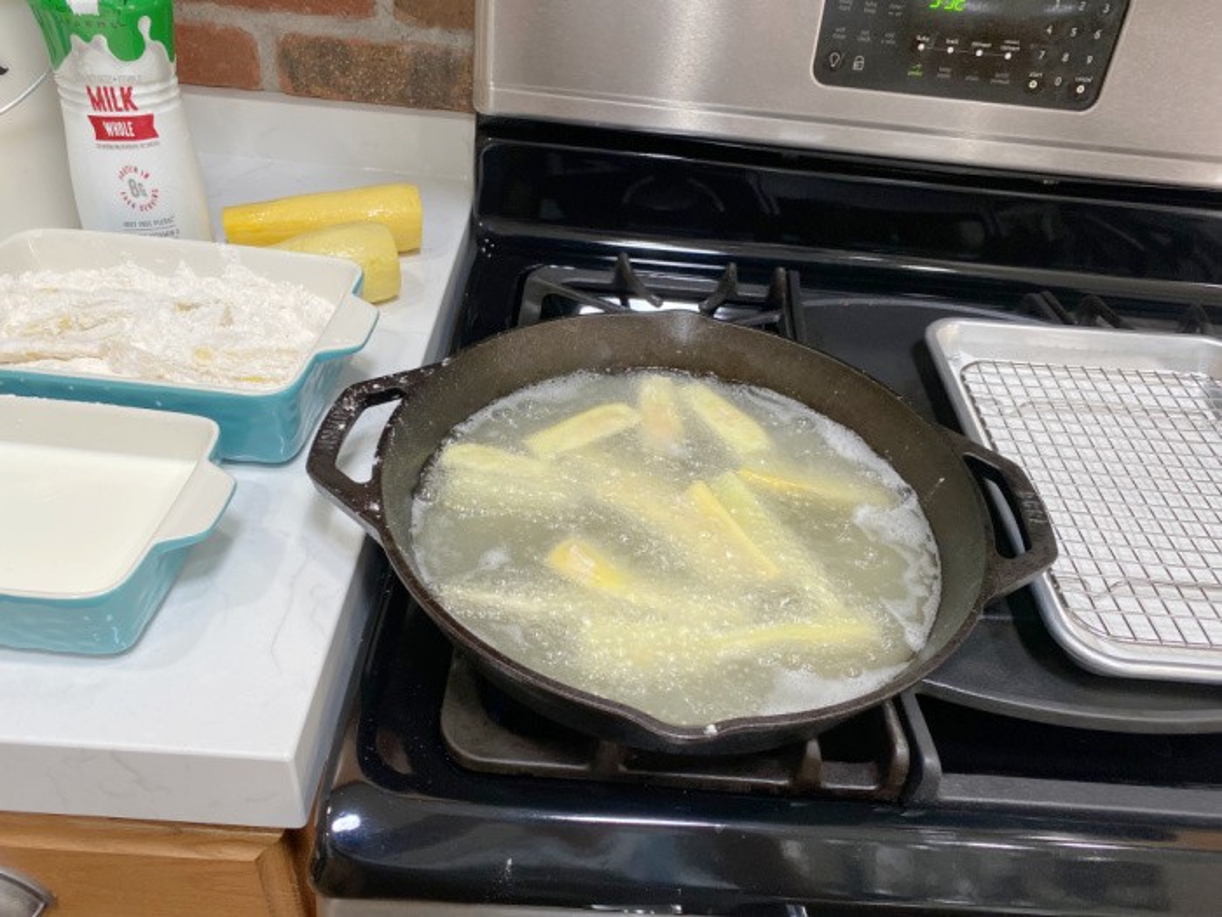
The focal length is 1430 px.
Euclidean the burner grate located at column 599, row 760–the sliced yellow squash frying located at column 583, row 428: 0.26 meters.
viewer distance to the sliced yellow squash frying located at column 583, row 428: 0.88 meters.
the burner grate located at column 599, row 760 depth from viewpoint: 0.68 meters.
